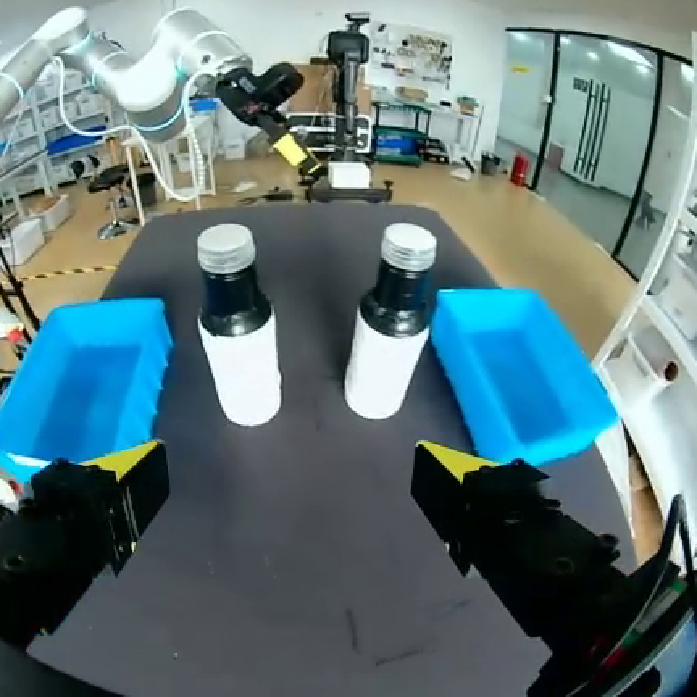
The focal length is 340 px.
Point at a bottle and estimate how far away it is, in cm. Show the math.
Position in the image: (391, 334)
Edge pixels: (356, 315), (428, 328)
Size in pixels = √((428 − 356)² + (328 − 315)²) = 73 px
Real size ≈ 6.1 cm
Distance = focal length × real size ÷ size in pixels = 340 × 6.1 ÷ 73 = 28.4 cm
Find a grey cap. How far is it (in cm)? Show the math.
Position in the image: (225, 246)
Edge pixels: (197, 249), (254, 249)
Size in pixels = 254 − 197 = 57 px
Real size ≈ 3.9 cm
Distance = focal length × real size ÷ size in pixels = 340 × 3.9 ÷ 57 = 23.3 cm
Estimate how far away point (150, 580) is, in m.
0.215
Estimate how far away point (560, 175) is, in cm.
292.1
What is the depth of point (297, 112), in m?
3.304
